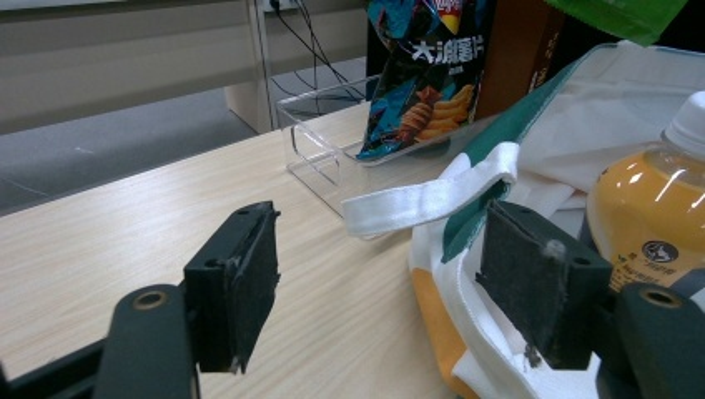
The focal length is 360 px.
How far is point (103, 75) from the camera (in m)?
1.242
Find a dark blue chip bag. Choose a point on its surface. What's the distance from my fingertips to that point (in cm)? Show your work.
Where the fingertips would meet: pixel (383, 223), depth ≈ 11.4 cm
Dark blue chip bag: pixel (428, 75), depth ≈ 35.5 cm
Ahead = object depth - fingertip depth = 35.5 - 11.4 = 24.1 cm
Right of the fingertips ≈ 6.5 cm
Down from the fingertips ≈ -13.0 cm
Distance = √(ahead² + right² + down²) = √(24.1² + 6.5² + (-13.0)²) = 28.1 cm
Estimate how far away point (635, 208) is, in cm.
15.2
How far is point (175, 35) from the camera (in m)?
1.321
